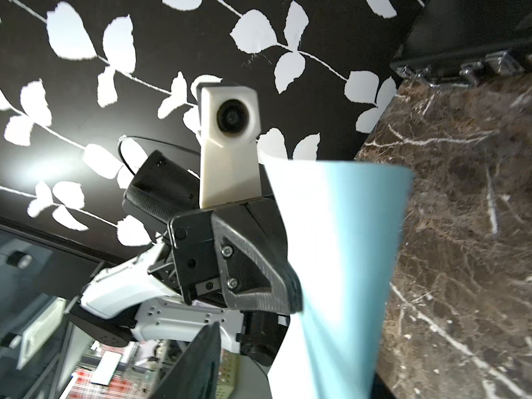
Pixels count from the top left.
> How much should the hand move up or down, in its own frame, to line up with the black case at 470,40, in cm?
up by 14.0 centimeters
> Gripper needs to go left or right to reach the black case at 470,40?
right
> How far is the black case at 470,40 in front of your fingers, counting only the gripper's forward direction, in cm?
about 31.1 centimeters
